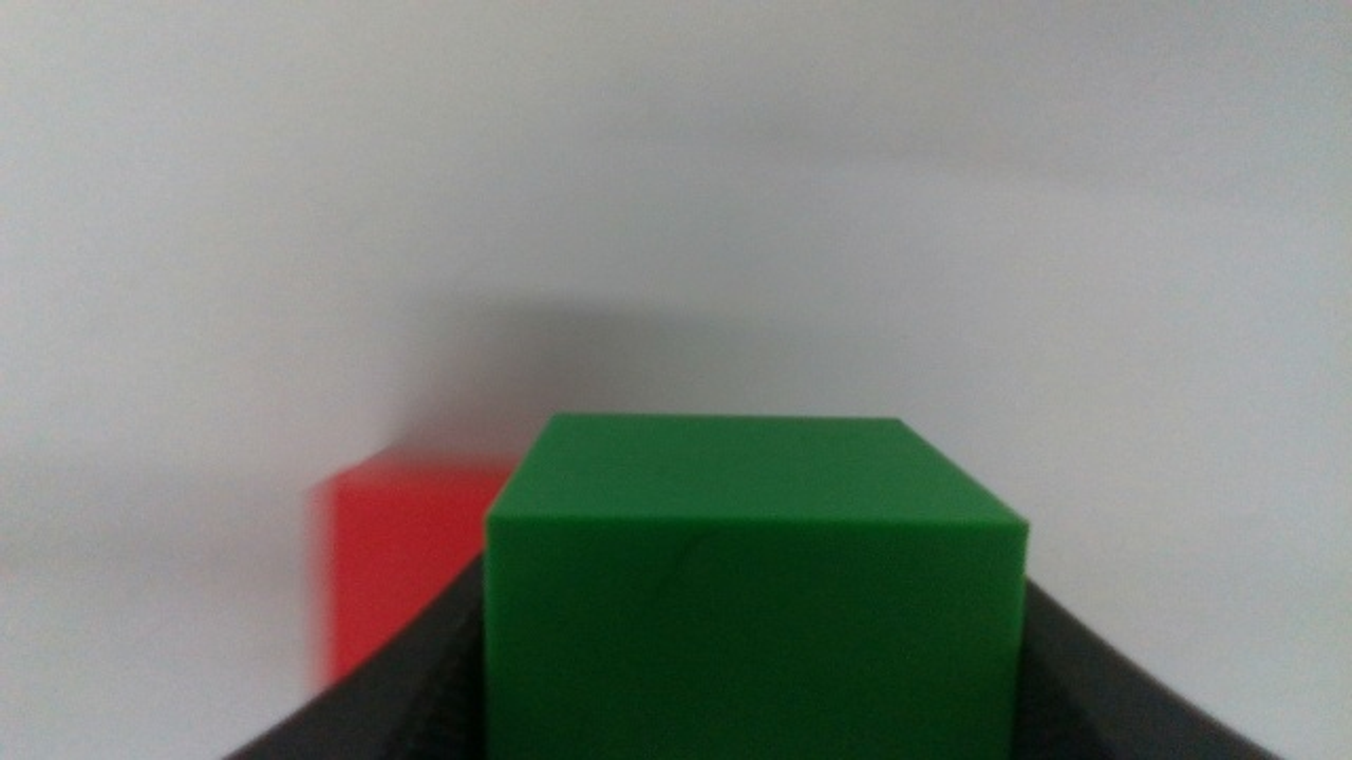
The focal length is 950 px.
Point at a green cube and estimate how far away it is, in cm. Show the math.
Location: (753, 568)
Edges: (486, 586), (1023, 586)
Size in pixels = 1023 − 486 = 537 px
True size ≈ 5.4 cm
Distance from the camera = focal length × true size / size in pixels = 950 × 5.4 / 537 = 9.6 cm
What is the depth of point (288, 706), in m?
0.250
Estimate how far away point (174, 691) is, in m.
0.247
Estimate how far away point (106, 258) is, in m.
0.238
